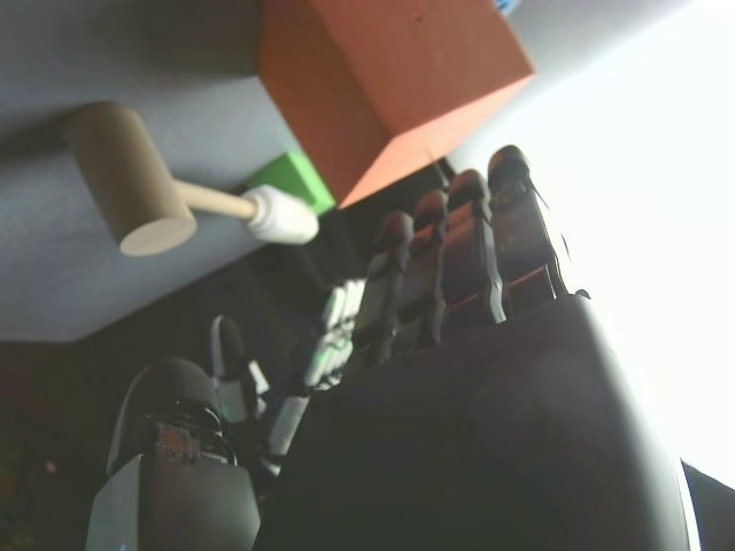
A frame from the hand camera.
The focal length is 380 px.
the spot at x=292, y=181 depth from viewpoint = 41.9 cm
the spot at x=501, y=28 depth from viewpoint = 21.0 cm
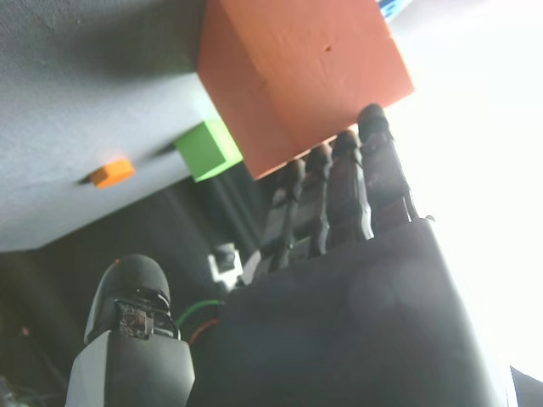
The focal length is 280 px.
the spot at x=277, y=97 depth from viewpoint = 16.5 cm
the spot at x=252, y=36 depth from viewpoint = 15.8 cm
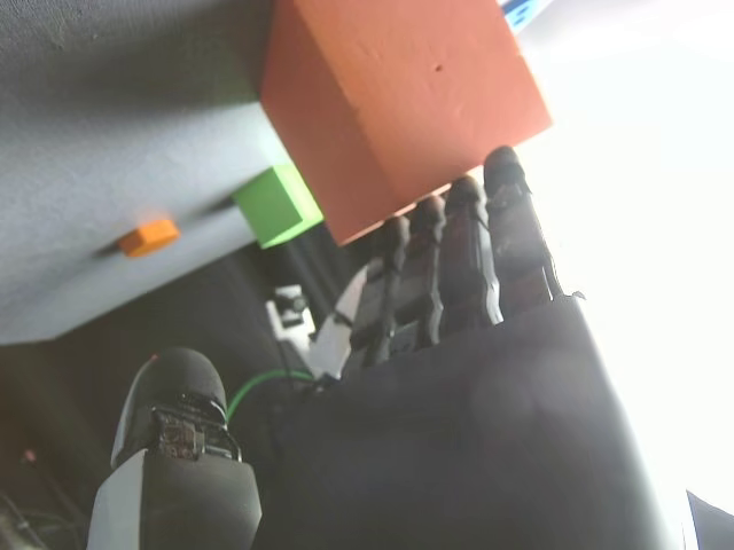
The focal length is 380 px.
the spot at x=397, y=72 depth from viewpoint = 16.0 cm
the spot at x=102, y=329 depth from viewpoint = 71.1 cm
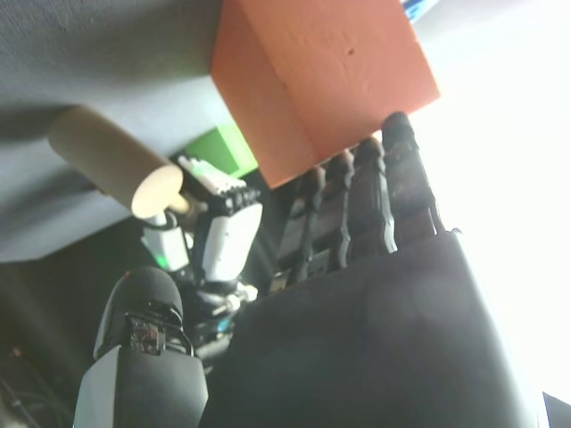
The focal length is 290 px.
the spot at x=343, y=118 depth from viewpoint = 16.7 cm
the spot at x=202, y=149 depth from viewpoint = 40.7 cm
